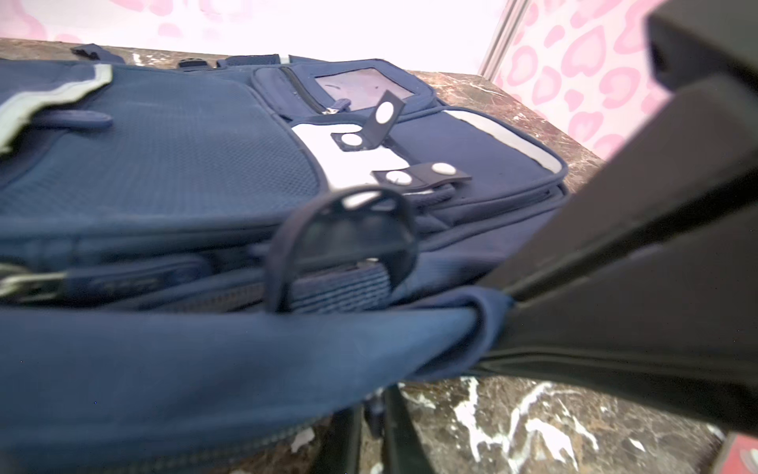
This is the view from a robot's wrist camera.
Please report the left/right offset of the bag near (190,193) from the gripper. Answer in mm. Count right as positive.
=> -62
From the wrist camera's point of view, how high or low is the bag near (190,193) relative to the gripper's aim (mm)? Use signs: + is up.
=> 59
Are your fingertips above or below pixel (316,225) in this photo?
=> below
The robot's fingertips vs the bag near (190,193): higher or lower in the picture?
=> lower
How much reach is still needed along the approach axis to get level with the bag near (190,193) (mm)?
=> 29
